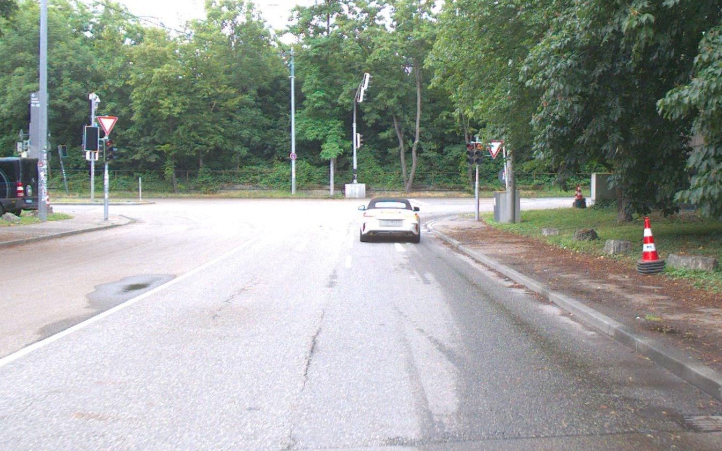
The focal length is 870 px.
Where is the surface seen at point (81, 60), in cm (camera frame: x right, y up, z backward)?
(-1912, 1081, -6027)

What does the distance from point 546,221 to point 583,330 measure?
22.1m

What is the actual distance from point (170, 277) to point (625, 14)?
909cm

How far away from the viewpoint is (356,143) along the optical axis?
61.2 metres

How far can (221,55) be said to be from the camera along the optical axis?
199 ft

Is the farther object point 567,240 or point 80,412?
point 567,240

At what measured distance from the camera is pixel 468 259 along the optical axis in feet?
66.4

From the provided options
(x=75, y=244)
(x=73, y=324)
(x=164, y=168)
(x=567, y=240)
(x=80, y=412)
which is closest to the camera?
(x=80, y=412)

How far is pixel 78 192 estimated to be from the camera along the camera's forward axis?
6190 cm

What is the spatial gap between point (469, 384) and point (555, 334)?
269 cm

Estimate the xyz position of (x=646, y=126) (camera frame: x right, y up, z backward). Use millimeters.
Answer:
(5795, 1923, -17250)

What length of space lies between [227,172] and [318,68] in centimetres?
996

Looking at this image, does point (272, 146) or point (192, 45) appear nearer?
point (192, 45)

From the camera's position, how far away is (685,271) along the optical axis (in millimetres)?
14149

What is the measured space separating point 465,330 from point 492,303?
2.41 m

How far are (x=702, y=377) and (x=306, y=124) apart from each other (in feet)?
185

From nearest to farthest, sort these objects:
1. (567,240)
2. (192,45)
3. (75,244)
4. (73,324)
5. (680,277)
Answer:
(73,324), (680,277), (567,240), (75,244), (192,45)

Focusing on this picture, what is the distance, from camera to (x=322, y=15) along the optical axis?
201 ft

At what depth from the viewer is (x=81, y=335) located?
31.3ft

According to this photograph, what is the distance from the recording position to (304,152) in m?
64.3

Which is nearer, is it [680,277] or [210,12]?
[680,277]

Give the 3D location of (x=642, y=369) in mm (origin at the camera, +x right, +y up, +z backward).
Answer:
(2539, -1246, -7737)

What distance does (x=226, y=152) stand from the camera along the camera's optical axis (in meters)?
66.0
